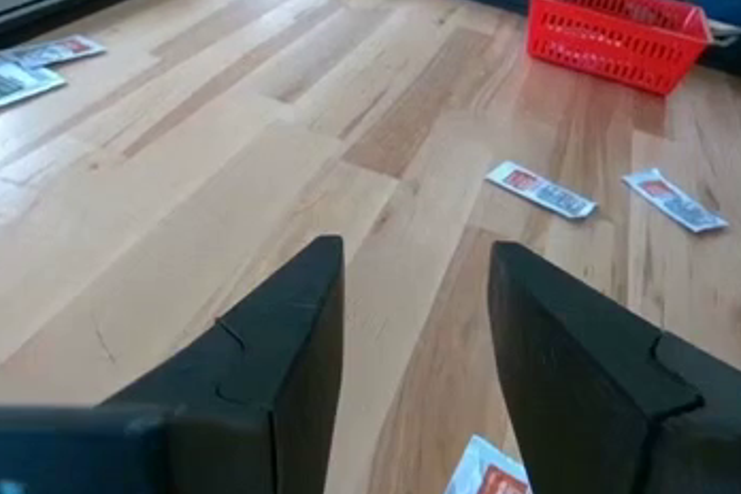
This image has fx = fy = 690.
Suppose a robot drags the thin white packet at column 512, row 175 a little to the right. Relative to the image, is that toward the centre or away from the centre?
away from the centre

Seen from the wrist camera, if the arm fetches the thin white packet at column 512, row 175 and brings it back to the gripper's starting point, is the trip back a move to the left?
yes

